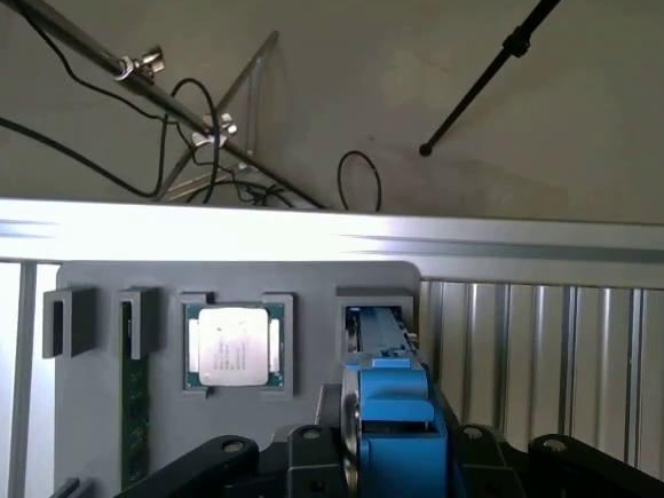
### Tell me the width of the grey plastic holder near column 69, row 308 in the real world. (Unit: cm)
about 2.6 centimetres

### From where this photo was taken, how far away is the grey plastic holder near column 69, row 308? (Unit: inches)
about 9.2 inches

